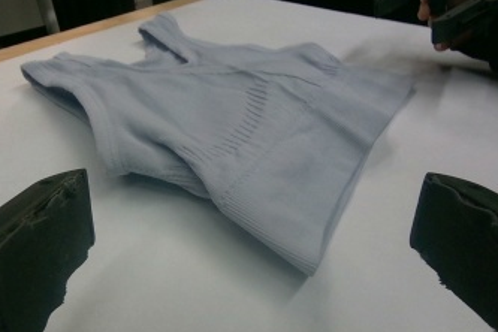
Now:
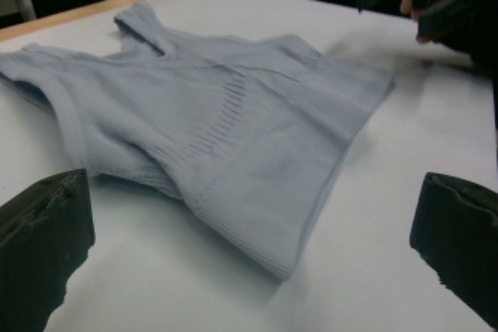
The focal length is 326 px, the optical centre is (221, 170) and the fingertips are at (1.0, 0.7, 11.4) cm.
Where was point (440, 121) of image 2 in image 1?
[461, 126]
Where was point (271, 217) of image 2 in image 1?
[295, 215]
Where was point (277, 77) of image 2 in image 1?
[298, 82]
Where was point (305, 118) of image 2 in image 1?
[327, 122]
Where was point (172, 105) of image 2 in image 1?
[197, 109]
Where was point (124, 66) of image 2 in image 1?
[151, 72]
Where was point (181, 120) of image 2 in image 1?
[206, 123]
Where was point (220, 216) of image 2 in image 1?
[246, 212]
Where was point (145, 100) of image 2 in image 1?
[172, 104]
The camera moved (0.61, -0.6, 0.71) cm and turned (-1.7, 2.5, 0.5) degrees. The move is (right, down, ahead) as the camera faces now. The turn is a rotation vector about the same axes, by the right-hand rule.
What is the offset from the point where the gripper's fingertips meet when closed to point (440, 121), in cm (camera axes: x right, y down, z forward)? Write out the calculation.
Match in image 1: (461, 126)
Lens distortion: small
With the camera's turn undone = (461, 126) rotated by (1.7, -2.5, -0.5) degrees = (440, 116)
Parallax in y = 116 − 121 = -5 px, too small to triangulate
Estimated depth ≈ 29.5 cm
Right of the camera ≈ 20.0 cm
Down from the camera ≈ -4.5 cm
Offset = (right, down, depth) − fingertips = (20.0, -4.5, 29.5) − (1.0, 0.7, 11.4) = (19.0, -5.2, 18.1) cm
Between the fingers? no
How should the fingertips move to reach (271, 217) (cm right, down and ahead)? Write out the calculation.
Match in image 1: (295, 215)
Lens distortion: small
With the camera's turn undone = (295, 215) rotated by (1.7, -2.5, -0.5) degrees = (280, 204)
Parallax in y = 204 − 217 = -13 px
Pixels from centre = 204 − 170 = 34 px
Depth = (focal length × move down − pixels from centre × move ahead) ÷ parallax = (326 × (-0.6) − 34 × 0.71) ÷ (-13) = (-195.6 − 24.14) ÷ (-13) = -219.74 ÷ (-13) = 16.9 cm
Right of the camera = (x − centre x) × depth ÷ focal length = (271 − 221) × 16.9 ÷ 326 = 2.6 cm
Down from the camera = (y − centre y) × depth ÷ focal length = (217 − 170) × 16.9 ÷ 326 = 2.4 cm
Offset = (right, down, depth) − fingertips = (2.6, 2.4, 16.9) − (1.0, 0.7, 11.4) = (1.6, 1.7, 5.5) cm
Between the fingers? no
